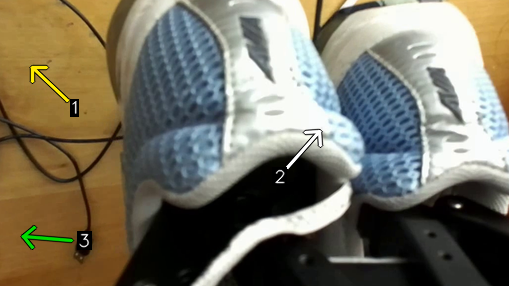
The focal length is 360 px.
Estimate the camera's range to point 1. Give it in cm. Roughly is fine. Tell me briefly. Looks like 28cm.
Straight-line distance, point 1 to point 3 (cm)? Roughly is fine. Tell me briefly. ~16cm
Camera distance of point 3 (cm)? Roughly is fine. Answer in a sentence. It's roughly 33cm from the lens.
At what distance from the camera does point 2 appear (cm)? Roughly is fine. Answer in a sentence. Its depth is about 9cm.
